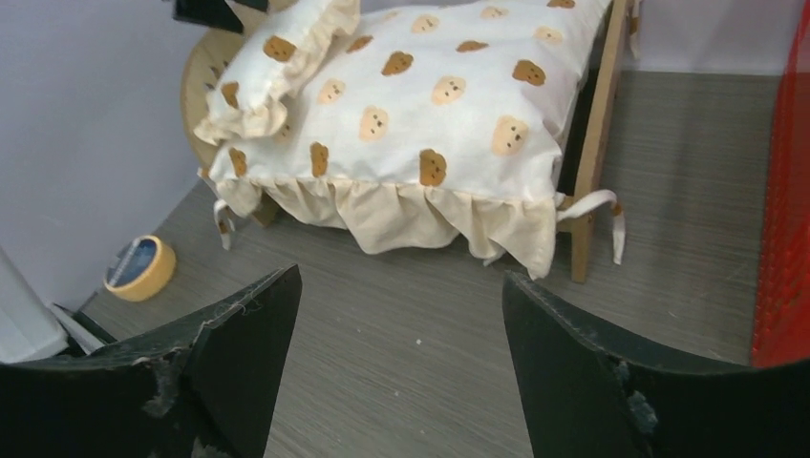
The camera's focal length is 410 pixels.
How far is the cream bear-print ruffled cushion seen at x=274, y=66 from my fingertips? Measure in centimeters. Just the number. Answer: 40
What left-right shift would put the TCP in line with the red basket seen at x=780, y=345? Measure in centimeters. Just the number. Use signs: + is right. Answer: +26
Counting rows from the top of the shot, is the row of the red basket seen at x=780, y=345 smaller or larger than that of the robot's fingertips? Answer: larger
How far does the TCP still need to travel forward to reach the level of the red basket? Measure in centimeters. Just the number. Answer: 4
